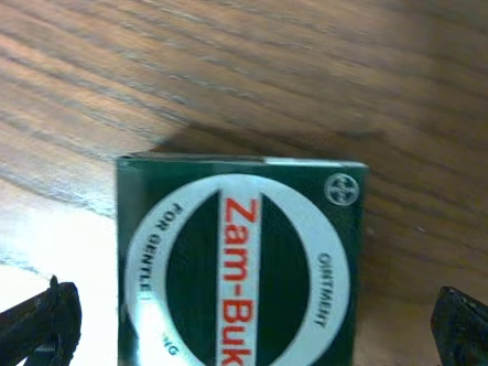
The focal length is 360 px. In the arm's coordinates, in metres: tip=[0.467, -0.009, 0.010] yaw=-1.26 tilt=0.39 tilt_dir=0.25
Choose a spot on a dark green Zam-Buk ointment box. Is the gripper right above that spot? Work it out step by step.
Dark green Zam-Buk ointment box: at (237, 264)
Going straight down, the gripper lands at: (254, 314)
Error right in the image ≈ -0.005 m
Error up in the image ≈ 0.015 m
Image right, in the arm's axes = (cos(yaw), sin(yaw)) = (cos(-1.26), sin(-1.26)) = (0.306, -0.952)
Image up, in the arm's axes = (-sin(yaw), cos(yaw)) = (0.952, 0.306)
Move = error right * image right + error up * image up = -0.005 * (0.306, -0.952) + 0.015 * (0.952, 0.306) = (0.013, 0.009) m
New position = tip + move = (0.467, -0.009) + (0.013, 0.009) = (0.480, 0.000) m
Distance to move = sqrt(0.013^2 + 0.009^2) = 0.016 m
Lined up (within 0.02 m)? 0.016 < 0.02, so yes
